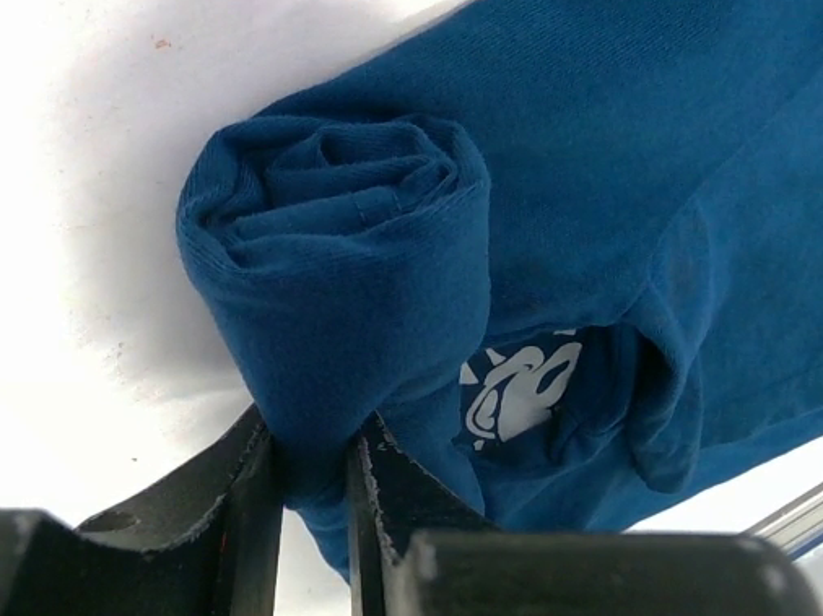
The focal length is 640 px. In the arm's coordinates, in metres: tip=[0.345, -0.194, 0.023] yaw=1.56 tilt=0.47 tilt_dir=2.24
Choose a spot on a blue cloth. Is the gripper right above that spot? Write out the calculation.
Blue cloth: at (557, 236)
Going straight down, the gripper lands at: (300, 375)
Error right in the image ≈ 0.064 m
Error up in the image ≈ 0.032 m
Image right, in the arm's axes = (cos(yaw), sin(yaw)) = (cos(1.56), sin(1.56)) = (0.011, 1.000)
Image up, in the arm's axes = (-sin(yaw), cos(yaw)) = (-1.000, 0.011)
Move = error right × image right + error up × image up = 0.064 × (0.011, 1.000) + 0.032 × (-1.000, 0.011) = (-0.031, 0.064) m
Goal = tip + move = (0.345, -0.194) + (-0.031, 0.064) = (0.314, -0.130) m
Length of the move = √((-0.031)² + 0.064²) = 0.071 m
Lined up (within 0.02 m)? 0.071 ≥ 0.02, so no
